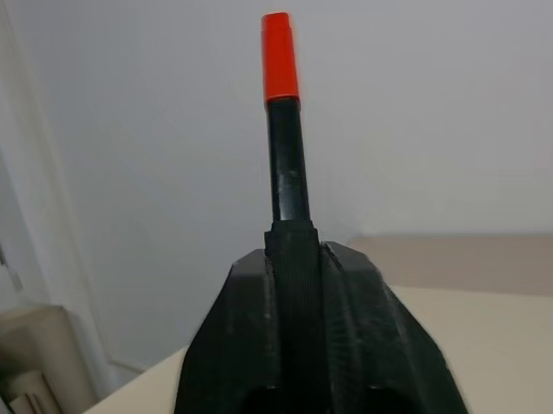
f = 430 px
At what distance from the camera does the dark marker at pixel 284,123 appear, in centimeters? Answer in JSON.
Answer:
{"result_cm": 10.9}
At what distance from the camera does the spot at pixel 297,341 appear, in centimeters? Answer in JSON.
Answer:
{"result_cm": 8.0}
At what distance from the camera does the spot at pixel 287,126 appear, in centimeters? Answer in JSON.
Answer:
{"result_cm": 10.9}
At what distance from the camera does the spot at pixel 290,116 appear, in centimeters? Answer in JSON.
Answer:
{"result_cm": 11.0}
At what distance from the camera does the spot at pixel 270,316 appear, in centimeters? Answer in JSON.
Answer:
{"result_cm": 6.6}
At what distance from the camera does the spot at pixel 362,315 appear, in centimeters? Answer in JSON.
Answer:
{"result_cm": 6.6}
